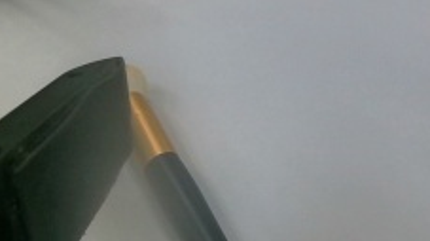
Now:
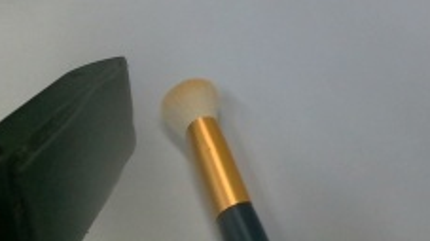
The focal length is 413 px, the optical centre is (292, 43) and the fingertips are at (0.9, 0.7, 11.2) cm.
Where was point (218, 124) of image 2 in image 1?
[148, 100]
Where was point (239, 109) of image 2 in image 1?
[173, 100]
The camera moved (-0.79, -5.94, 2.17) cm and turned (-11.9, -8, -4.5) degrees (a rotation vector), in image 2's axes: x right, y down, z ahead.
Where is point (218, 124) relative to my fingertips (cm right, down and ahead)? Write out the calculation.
Match in image 1: (148, 100)
Lens distortion: small
Without the rotation = (148, 100) rotated by (11.9, 8, 4.5) degrees = (210, 4)
Disparity in y = 4 - 124 = -120 px
Pixels from centre = 4 - 43 = -39 px
Depth = (focal length * move down - pixels from centre * move ahead) / disparity = (413 * (-5.94) - (-39) * 2.17) / (-120) = (-2453.22 - (-84.63)) / (-120) = -2368.59 / (-120) = 19.7 cm
Right of the camera = (x - centre x) * depth / focal length = (218 - 292) * 19.7 / 413 = -3.5 cm
Down from the camera = (y - centre y) * depth / focal length = (124 - 43) * 19.7 / 413 = 3.9 cm
From the fingertips = (right, down, depth) - fingertips = (-3.5, 3.9, 19.7) - (0.9, 0.7, 11.2) = (-4.4, 3.2, 8.5) cm
Between the fingers? no
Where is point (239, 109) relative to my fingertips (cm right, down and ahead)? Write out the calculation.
Match in image 1: (173, 100)
Lens distortion: small
Without the rotation = (173, 100) rotated by (11.9, 8, 4.5) degrees = (233, 6)
Disparity in y = 6 - 109 = -103 px
Pixels from centre = 6 - 43 = -37 px
Depth = (focal length * move down - pixels from centre * move ahead) / disparity = (413 * (-5.94) - (-37) * 2.17) / (-103) = (-2453.22 - (-80.29)) / (-103) = -2372.93 / (-103) = 23.0 cm
Right of the camera = (x - centre x) * depth / focal length = (239 - 292) * 23.0 / 413 = -3.0 cm
Down from the camera = (y - centre y) * depth / focal length = (109 - 43) * 23.0 / 413 = 3.7 cm
From the fingertips = (right, down, depth) - fingertips = (-3.0, 3.7, 23.0) - (0.9, 0.7, 11.2) = (-3.9, 3.0, 11.8) cm
Between the fingers? no
